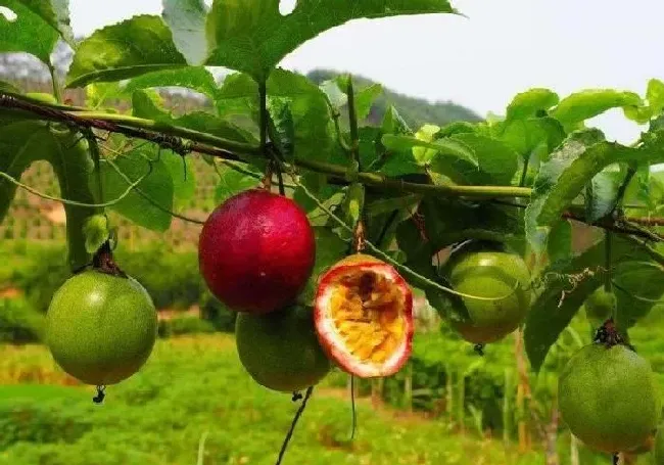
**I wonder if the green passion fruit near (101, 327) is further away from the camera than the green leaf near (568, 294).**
no

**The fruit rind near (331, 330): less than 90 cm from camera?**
yes

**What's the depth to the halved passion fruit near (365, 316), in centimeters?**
68.6 cm

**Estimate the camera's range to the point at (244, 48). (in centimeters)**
66.1 cm

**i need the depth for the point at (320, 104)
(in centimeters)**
73.4 cm

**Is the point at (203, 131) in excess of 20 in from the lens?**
yes

